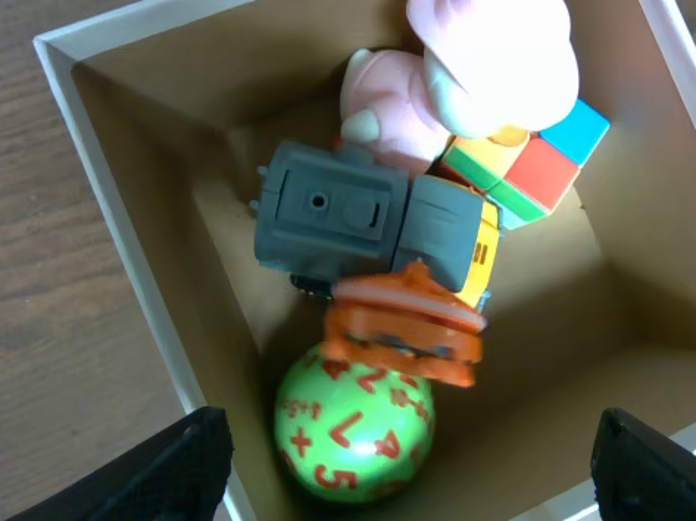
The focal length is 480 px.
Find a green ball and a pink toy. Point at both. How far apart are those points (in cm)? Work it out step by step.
Green ball: pixel (356, 417), depth ≈ 17.0 cm
Pink toy: pixel (490, 80), depth ≈ 15.3 cm
Difference across the image ≈ 12.2 cm
Depth difference = 17.0 - 15.3 = 1.7 cm
Total distance = √(difference across the image² + depth difference²) = √(12.2² + 1.7²) = 12.3 cm
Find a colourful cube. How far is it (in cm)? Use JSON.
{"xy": [574, 134], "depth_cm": 19.6}
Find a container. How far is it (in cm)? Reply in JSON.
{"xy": [651, 311], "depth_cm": 23.0}
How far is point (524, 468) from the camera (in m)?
0.18
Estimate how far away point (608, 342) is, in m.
0.25
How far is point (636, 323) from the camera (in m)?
0.24
